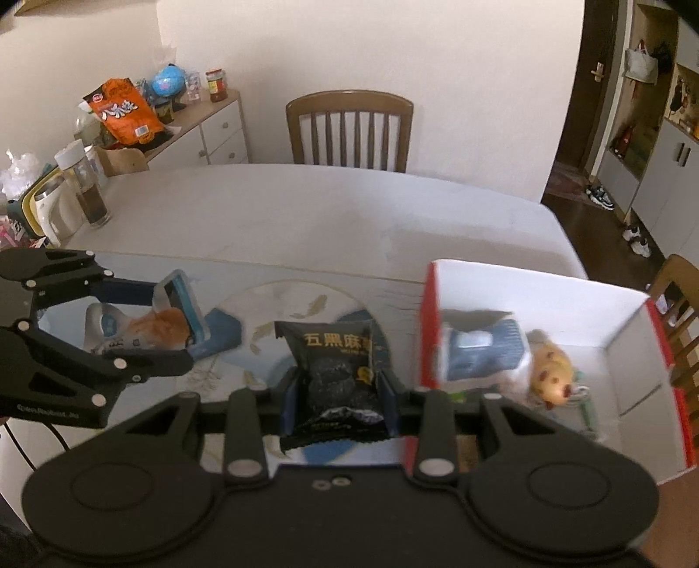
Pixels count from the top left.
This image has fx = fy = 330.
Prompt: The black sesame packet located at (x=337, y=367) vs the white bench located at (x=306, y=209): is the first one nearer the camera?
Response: Yep.

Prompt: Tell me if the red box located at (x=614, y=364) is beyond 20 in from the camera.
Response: Nope.

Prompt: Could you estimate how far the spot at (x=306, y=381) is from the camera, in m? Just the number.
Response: 0.121

